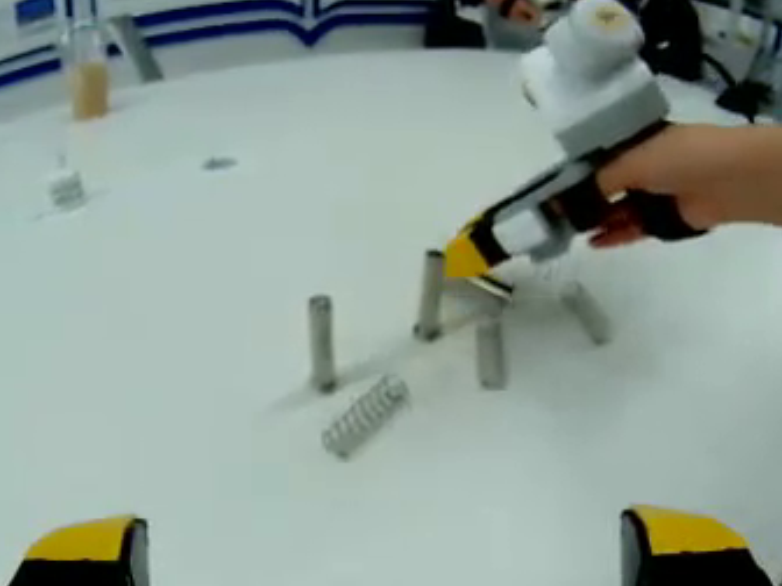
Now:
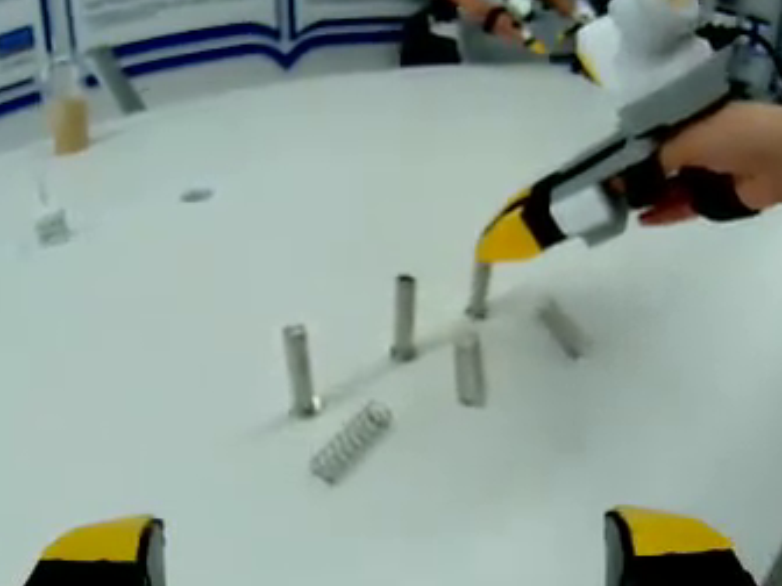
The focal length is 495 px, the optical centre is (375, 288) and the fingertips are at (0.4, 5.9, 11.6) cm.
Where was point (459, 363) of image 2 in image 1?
[481, 345]
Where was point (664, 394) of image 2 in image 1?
[684, 387]
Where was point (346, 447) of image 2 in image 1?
[361, 420]
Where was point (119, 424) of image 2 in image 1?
[128, 395]
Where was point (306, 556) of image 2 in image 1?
[316, 536]
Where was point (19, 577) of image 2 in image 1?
[6, 576]
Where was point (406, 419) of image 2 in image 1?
[423, 398]
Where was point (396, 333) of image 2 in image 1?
[421, 310]
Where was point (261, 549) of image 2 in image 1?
[270, 527]
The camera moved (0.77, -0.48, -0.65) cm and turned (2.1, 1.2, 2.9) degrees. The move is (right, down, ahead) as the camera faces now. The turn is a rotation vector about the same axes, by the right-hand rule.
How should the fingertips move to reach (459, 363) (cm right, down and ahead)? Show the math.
In image 1: (481, 345)
Lens distortion: small
Without the rotation = (481, 345) rotated by (-2.1, -1.2, -2.9) degrees = (474, 358)
Parallax in x = 474 - 459 = 15 px
Pixels from centre = 474 - 375 = 99 px
Depth = (focal length * move right - pixels from centre * move ahead) / parallax = (495 * 0.77 - 99 * (-0.65)) / 15 = (381.15 - (-64.35)) / 15 = 445.5 / 15 = 29.7 cm
Right of the camera = (x - centre x) * depth / focal length = (459 - 375) * 29.7 / 495 = 5.0 cm
Down from the camera = (y - centre y) * depth / focal length = (363 - 288) * 29.7 / 495 = 4.5 cm
Offset = (right, down, depth) - fingertips = (5.0, 4.5, 29.7) - (0.4, 5.9, 11.6) = (4.6, -1.4, 18.1) cm
Between the fingers? no
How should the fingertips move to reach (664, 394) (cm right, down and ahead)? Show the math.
In image 1: (684, 387)
Lens distortion: too large to triangulate
Estimated depth ≈ 27.8 cm
Right of the camera ≈ 18.8 cm
Down from the camera ≈ 6.9 cm
Offset = (right, down, depth) - fingertips = (18.8, 6.9, 27.8) - (0.4, 5.9, 11.6) = (18.4, 1.0, 16.2) cm
Between the fingers? no
